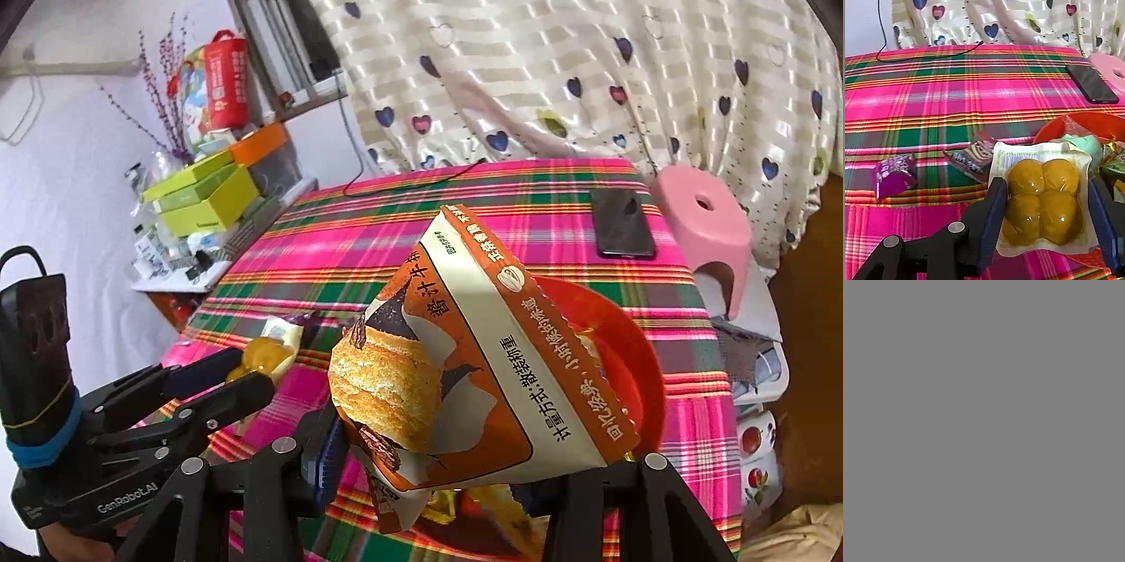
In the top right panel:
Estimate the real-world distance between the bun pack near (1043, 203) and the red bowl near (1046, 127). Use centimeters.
roughly 17.6 centimeters

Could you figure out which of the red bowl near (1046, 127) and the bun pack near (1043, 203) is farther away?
the red bowl

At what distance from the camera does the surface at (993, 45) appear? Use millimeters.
roughly 614 millimeters

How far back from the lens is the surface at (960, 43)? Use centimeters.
roughly 69.1 centimeters

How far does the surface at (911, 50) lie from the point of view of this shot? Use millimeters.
roughly 581 millimeters

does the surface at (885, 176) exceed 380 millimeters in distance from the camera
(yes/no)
no

